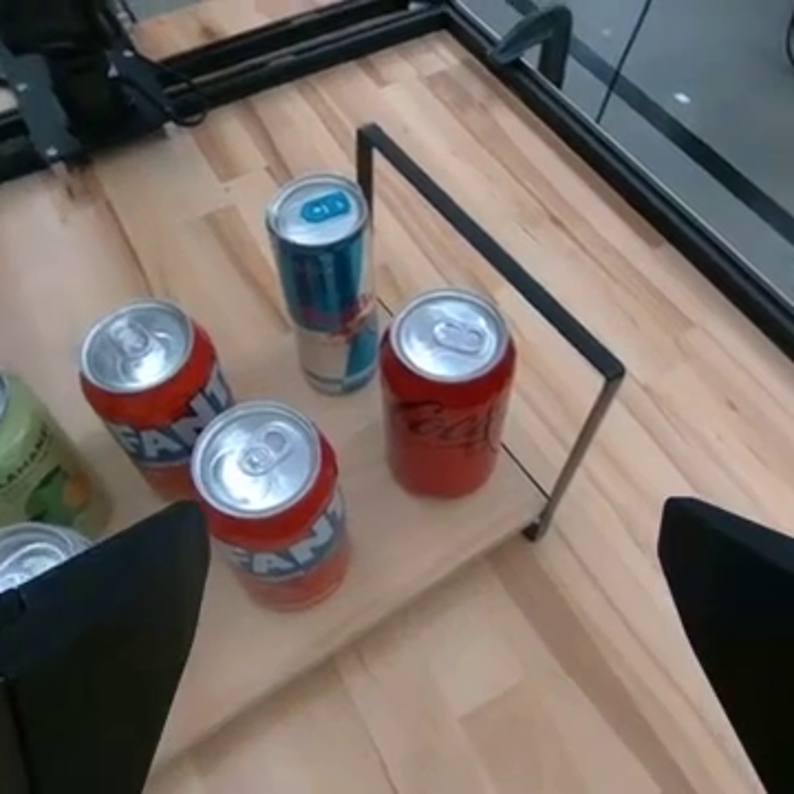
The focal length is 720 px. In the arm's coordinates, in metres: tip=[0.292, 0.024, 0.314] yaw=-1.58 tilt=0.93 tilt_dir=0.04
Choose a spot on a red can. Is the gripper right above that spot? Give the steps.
Red can: pixel (448, 345)
Where the gripper would land: (429, 763)
Error right in the picture: about 0.013 m
Error up in the picture: about 0.157 m
Picture right, in the arm's axes = (cos(yaw), sin(yaw)) = (cos(-1.58), sin(-1.58)) = (-0.009, -1.000)
Picture up, in the arm's axes = (-sin(yaw), cos(yaw)) = (1.000, -0.009)
Move = error right * picture right + error up * picture up = 0.013 * (-0.009, -1.000) + 0.157 * (1.000, -0.009) = (0.157, -0.014) m
New position = tip + move = (0.292, 0.024) + (0.157, -0.014) = (0.449, 0.010) m
Length of the move = sqrt(0.157^2 + (-0.014)^2) = 0.158 m
Lined up (within 0.02 m)? 0.158 >= 0.02, so no
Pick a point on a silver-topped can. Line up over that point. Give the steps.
Silver-topped can: pixel (20, 550)
Where the gripper would land: (429, 763)
Error right in the picture: about -0.164 m
Error up in the picture: about 0.059 m
Picture right, in the arm's axes = (cos(yaw), sin(yaw)) = (cos(-1.58), sin(-1.58)) = (-0.009, -1.000)
Picture up, in the arm's axes = (-sin(yaw), cos(yaw)) = (1.000, -0.009)
Move = error right * picture right + error up * picture up = -0.164 * (-0.009, -1.000) + 0.059 * (1.000, -0.009) = (0.060, 0.163) m
New position = tip + move = (0.292, 0.024) + (0.060, 0.163) = (0.352, 0.187) m
Length of the move = sqrt(0.060^2 + 0.163^2) = 0.174 m
Lined up before the move (within 0.02 m)? 0.174 >= 0.02, so no
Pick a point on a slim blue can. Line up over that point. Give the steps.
Slim blue can: pixel (320, 230)
Where the gripper would land: (429, 763)
Error right in the picture: about -0.049 m
Error up in the picture: about 0.222 m
Picture right, in the arm's axes = (cos(yaw), sin(yaw)) = (cos(-1.58), sin(-1.58)) = (-0.009, -1.000)
Picture up, in the arm's axes = (-sin(yaw), cos(yaw)) = (1.000, -0.009)
Move = error right * picture right + error up * picture up = -0.049 * (-0.009, -1.000) + 0.222 * (1.000, -0.009) = (0.222, 0.047) m
New position = tip + move = (0.292, 0.024) + (0.222, 0.047) = (0.514, 0.071) m
Length of the move = sqrt(0.222^2 + 0.047^2) = 0.227 m
Lined up before the move (within 0.02 m)? 0.227 >= 0.02, so no
